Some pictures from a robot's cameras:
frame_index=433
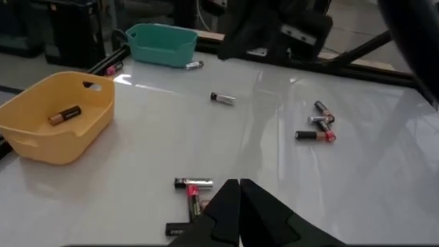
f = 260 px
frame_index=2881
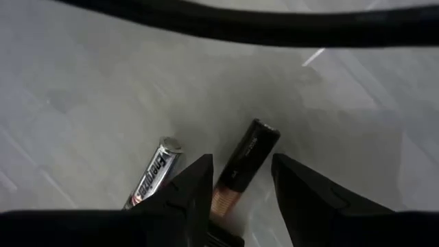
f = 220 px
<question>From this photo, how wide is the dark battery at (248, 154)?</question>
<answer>0.013 metres</answer>
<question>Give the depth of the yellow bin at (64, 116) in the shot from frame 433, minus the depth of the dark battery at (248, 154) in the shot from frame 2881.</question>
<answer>0.307 metres</answer>
